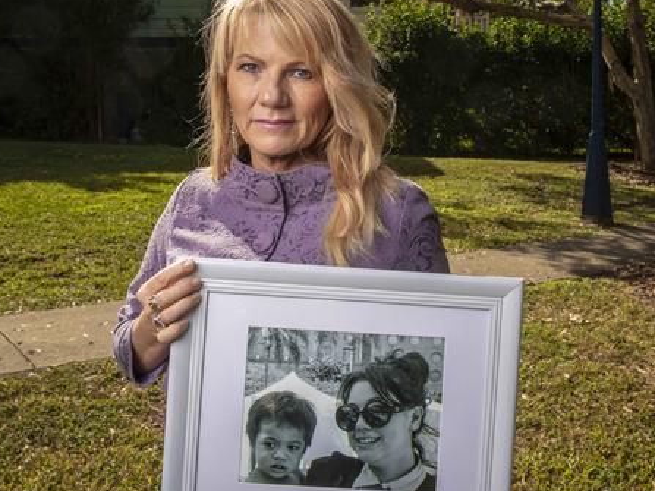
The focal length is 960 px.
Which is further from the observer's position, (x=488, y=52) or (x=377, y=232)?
(x=488, y=52)

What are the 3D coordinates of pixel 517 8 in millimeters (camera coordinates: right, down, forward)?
(2930, -3652, 14756)

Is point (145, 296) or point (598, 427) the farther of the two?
point (598, 427)

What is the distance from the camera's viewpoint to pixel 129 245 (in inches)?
334

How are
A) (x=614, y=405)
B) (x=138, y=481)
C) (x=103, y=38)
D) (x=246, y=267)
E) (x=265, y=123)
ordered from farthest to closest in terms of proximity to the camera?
(x=103, y=38), (x=614, y=405), (x=138, y=481), (x=265, y=123), (x=246, y=267)

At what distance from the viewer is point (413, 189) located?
2.07 metres

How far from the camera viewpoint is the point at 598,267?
8236mm

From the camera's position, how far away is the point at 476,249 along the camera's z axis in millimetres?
8688

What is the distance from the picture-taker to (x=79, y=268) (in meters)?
7.60

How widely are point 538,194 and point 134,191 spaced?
203 inches

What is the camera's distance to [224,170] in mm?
2196

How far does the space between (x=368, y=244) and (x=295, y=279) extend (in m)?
0.32

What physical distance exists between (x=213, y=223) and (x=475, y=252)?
662 cm

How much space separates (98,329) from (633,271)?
14.7 ft

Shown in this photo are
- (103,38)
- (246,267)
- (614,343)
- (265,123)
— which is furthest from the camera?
(103,38)

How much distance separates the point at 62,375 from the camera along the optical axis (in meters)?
5.29

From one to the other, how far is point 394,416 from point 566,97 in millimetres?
17157

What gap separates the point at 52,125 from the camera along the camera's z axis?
708 inches

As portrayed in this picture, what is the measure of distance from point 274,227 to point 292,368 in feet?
1.47

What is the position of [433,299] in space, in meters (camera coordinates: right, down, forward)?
(0.19, 0.10, 1.69)

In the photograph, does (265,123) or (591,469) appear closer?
(265,123)

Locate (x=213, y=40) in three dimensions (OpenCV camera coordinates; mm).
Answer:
(-255, -457, 2126)

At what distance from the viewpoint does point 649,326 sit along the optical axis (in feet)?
21.3
